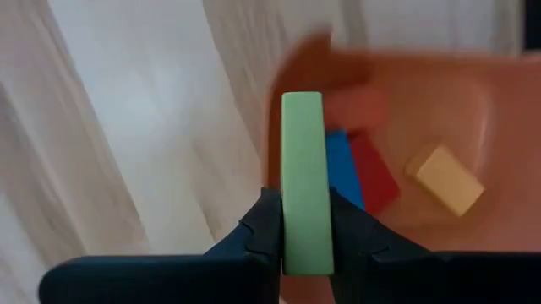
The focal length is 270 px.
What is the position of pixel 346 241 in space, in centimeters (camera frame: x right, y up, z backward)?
(1.9, -2.2, -7.0)

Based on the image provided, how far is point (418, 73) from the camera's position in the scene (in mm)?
202

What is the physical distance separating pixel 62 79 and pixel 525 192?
1.095ft

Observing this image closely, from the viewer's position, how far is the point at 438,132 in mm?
219

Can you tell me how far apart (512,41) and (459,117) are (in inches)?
2.97

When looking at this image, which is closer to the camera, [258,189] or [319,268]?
[319,268]

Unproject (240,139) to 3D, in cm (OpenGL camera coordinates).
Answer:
(-2.3, 1.1, -19.6)

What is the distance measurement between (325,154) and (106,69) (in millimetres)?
159

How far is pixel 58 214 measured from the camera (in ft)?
0.595

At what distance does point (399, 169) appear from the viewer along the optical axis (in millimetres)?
217

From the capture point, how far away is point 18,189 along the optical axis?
0.174m

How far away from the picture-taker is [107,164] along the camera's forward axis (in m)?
0.182

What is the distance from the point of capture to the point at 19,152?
171 mm

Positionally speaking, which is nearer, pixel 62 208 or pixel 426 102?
pixel 62 208

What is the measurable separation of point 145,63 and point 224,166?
8.5cm

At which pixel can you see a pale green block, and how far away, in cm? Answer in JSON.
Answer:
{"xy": [303, 181], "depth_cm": 8.3}

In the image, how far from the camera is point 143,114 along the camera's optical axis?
181mm

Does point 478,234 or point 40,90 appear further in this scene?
point 478,234
